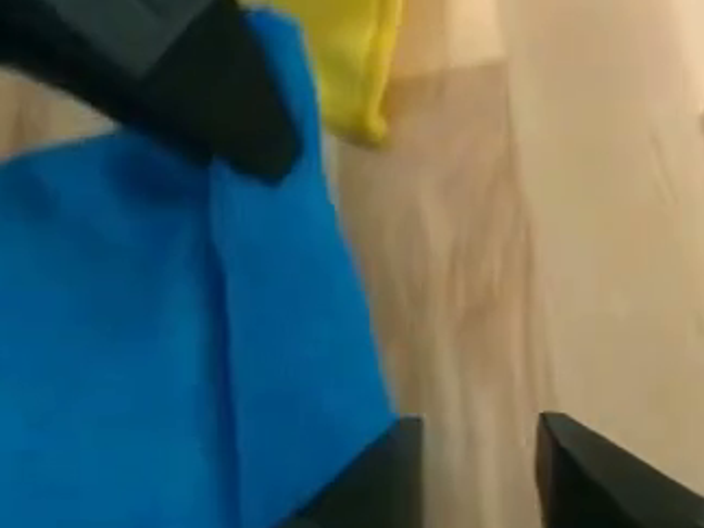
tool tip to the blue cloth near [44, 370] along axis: 0.072 m
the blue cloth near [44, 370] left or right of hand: Left
